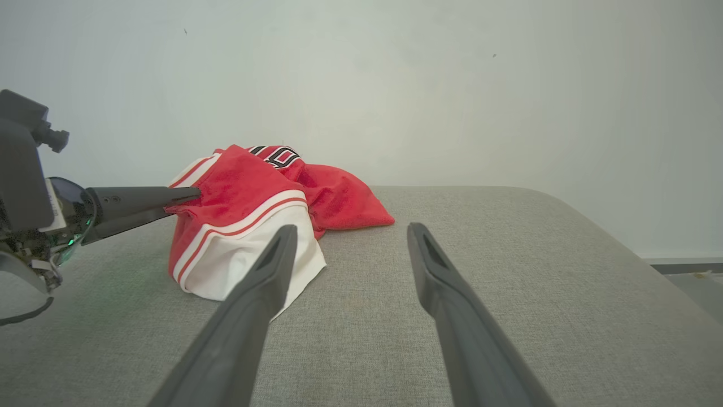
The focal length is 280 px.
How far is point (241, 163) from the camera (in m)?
0.272
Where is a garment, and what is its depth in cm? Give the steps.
Position in the image: (267, 191)
Endpoints: (179, 283), (326, 166)
Size in pixels = √((326 - 179)² + (283 - 166)²) = 188 px
Physical size ≈ 19.2 cm
Distance = focal length × physical size / size in pixels = 280 × 19.2 / 188 = 28.6 cm
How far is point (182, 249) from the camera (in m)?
0.229
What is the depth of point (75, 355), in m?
0.195
